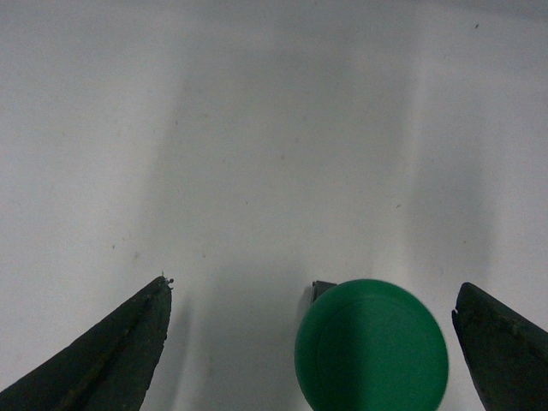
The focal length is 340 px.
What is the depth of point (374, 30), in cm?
20.1
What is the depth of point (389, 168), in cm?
17.9
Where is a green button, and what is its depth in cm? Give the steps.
Position in the image: (372, 350)
Endpoints: (295, 345), (444, 345)
Apparent size = 444 - 295 = 149 px
Physical size ≈ 3.6 cm
Depth = focal length × physical size / apparent size = 340 × 3.6 / 149 = 8.2 cm
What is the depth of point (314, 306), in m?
0.087
